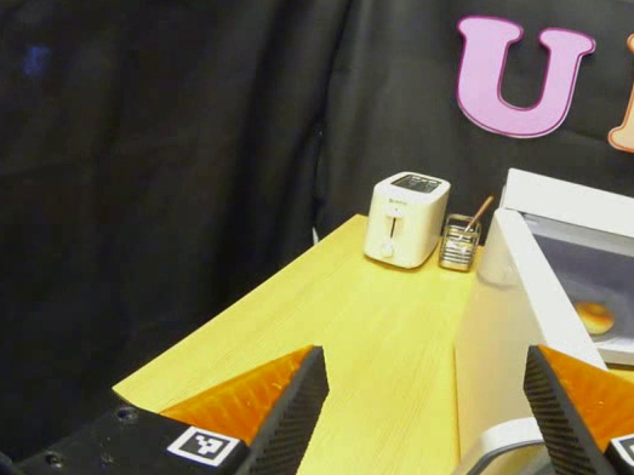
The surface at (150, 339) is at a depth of 0.724m.
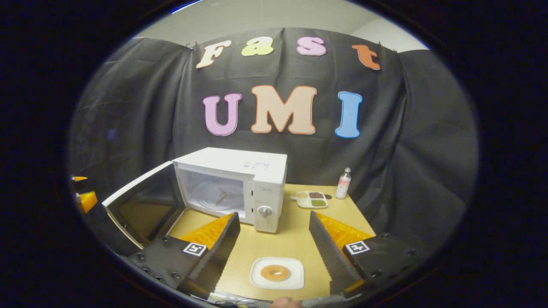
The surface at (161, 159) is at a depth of 0.840m.
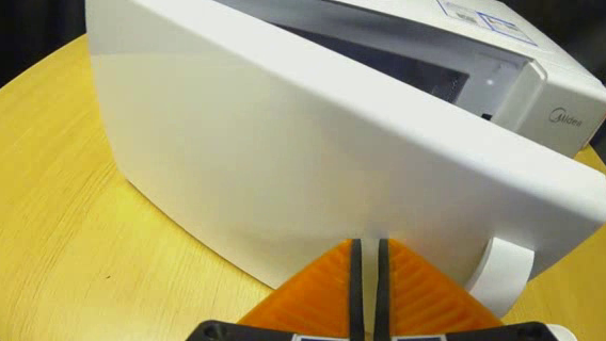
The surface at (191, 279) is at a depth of 0.288m.
